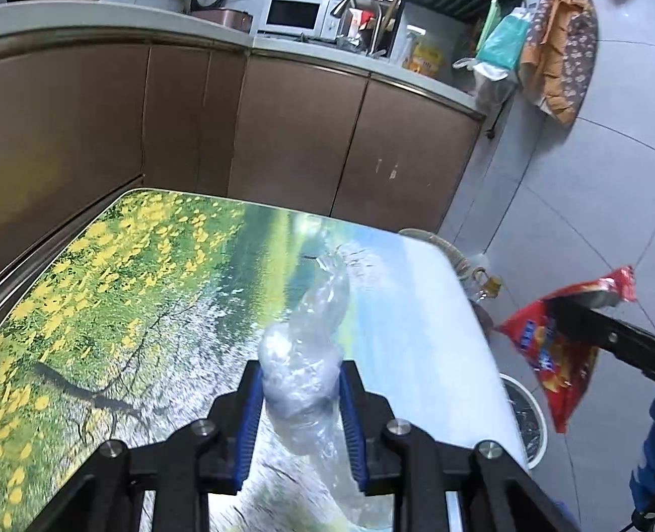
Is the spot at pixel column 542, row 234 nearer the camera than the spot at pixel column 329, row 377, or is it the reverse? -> The spot at pixel column 329, row 377 is closer to the camera.
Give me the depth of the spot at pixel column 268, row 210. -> The depth is 50.4 cm.
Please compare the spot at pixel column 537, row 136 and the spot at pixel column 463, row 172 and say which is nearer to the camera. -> The spot at pixel column 537, row 136 is closer to the camera.
